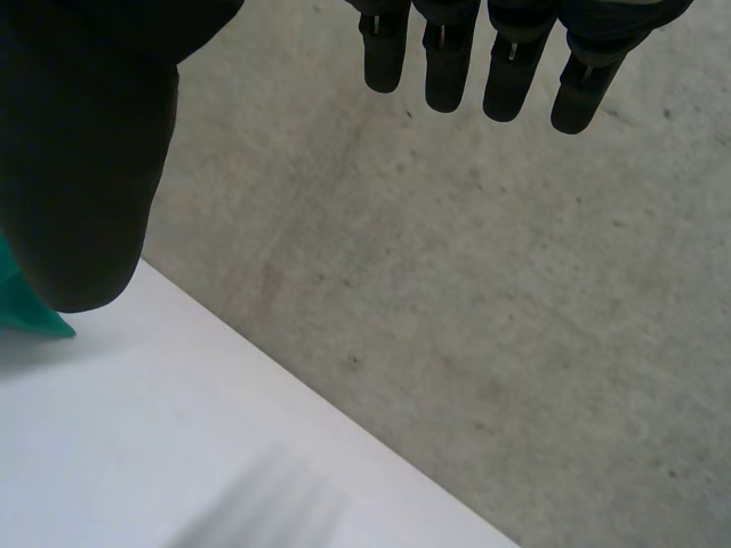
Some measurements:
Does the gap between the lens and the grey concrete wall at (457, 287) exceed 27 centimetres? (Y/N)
Y
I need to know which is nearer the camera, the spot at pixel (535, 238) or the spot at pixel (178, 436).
spot at pixel (178, 436)
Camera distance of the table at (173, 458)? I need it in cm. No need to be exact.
40
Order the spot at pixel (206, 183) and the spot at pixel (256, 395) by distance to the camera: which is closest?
spot at pixel (256, 395)
